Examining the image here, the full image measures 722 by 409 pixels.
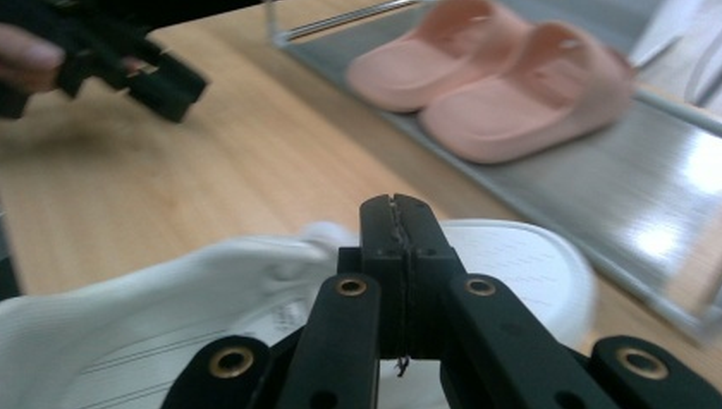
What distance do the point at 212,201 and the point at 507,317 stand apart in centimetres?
26.1

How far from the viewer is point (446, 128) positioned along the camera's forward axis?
1.030 feet

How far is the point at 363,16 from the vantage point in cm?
51.2

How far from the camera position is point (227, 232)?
0.265 metres

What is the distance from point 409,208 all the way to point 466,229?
0.103 m

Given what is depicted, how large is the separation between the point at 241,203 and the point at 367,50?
268 mm

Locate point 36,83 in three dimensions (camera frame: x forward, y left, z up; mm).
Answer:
(248, 218, 81)

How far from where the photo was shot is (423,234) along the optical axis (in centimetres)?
9.1

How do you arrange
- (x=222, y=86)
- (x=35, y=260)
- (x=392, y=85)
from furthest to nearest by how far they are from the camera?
1. (x=222, y=86)
2. (x=392, y=85)
3. (x=35, y=260)

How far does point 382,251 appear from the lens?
8.4 centimetres

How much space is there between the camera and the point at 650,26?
1363 millimetres

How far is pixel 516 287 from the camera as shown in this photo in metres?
0.181

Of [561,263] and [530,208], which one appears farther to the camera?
[530,208]

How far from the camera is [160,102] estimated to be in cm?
28.7

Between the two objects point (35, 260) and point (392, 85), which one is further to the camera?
point (392, 85)

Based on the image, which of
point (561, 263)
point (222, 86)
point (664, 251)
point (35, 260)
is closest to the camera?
point (561, 263)

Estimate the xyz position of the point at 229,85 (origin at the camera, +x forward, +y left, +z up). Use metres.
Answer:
(0.389, 0.138, 0.125)

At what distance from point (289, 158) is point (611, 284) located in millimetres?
258

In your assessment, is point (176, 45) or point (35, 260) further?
point (176, 45)

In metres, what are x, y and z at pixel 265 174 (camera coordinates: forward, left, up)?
(0.306, 0.078, 0.025)

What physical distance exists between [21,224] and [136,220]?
0.078 m

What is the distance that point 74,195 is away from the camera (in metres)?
0.281

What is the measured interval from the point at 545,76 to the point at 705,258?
8.51 inches
